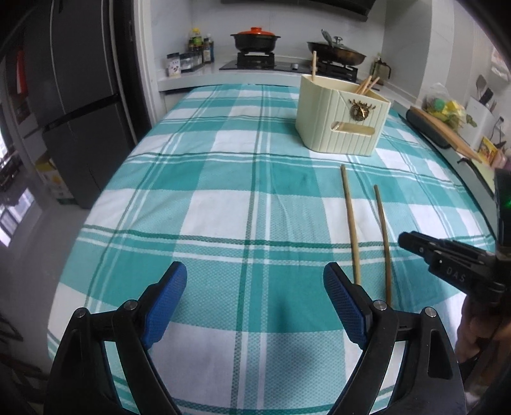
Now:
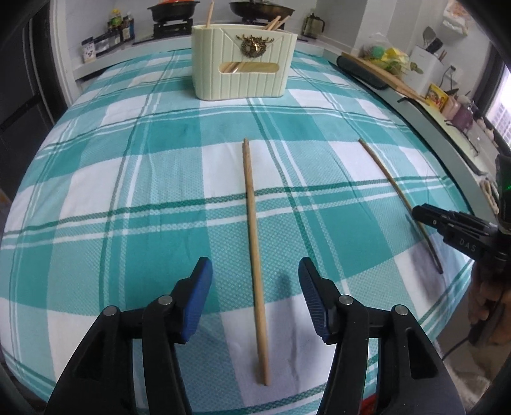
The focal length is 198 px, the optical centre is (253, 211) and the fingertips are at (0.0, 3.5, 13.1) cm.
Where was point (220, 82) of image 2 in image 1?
[329, 138]
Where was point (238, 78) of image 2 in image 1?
[343, 137]
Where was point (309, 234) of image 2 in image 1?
[398, 279]
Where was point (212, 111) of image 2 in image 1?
[322, 163]
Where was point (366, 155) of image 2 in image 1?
[433, 217]
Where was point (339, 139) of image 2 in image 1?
[415, 202]
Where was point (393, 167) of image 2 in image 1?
[451, 228]
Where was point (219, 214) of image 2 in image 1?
[342, 257]
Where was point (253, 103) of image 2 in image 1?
[352, 161]
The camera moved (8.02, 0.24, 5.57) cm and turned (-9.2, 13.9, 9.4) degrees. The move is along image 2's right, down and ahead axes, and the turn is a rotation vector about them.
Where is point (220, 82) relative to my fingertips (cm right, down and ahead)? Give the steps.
Same point in image 1: (329, 138)
Lens distortion: too large to triangulate
Depth by eye ≈ 24.7 cm
Right of the camera ≈ -4.9 cm
Down from the camera ≈ -19.3 cm
Offset = (right, down, depth) - fingertips = (-4.9, -19.3, 24.7) - (0.0, 3.5, 13.1) = (-4.9, -22.8, 11.6) cm
Would closing now pinch that exact spot? no
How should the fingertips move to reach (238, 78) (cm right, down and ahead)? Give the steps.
Same point in image 1: (343, 137)
Lens distortion: too large to triangulate
Depth by eye ≈ 25.0 cm
Right of the camera ≈ -2.3 cm
Down from the camera ≈ -20.1 cm
Offset = (right, down, depth) - fingertips = (-2.3, -20.1, 25.0) - (0.0, 3.5, 13.1) = (-2.3, -23.6, 11.9) cm
Would closing now pinch that exact spot? no
